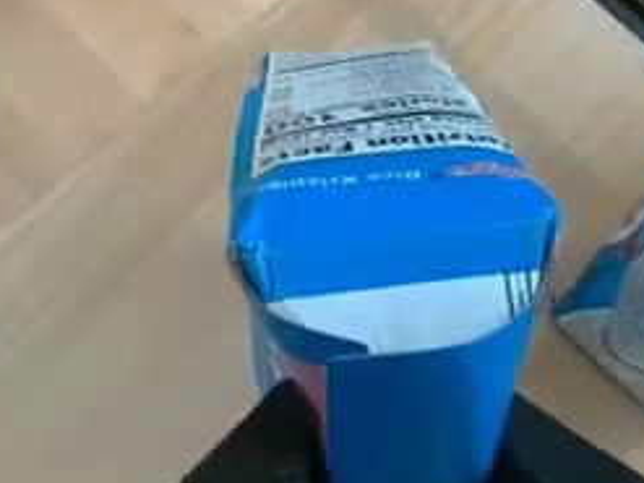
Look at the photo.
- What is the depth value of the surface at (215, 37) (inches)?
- About 16 in.
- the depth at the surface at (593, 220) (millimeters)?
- About 233 mm from the camera.
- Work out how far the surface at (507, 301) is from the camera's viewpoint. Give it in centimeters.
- It's 8 cm away.
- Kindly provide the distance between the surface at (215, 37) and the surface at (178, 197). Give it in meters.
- Roughly 0.20 m.
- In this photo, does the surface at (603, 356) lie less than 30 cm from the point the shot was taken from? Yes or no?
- Yes.
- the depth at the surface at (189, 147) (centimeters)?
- Somewhere near 24 cm.
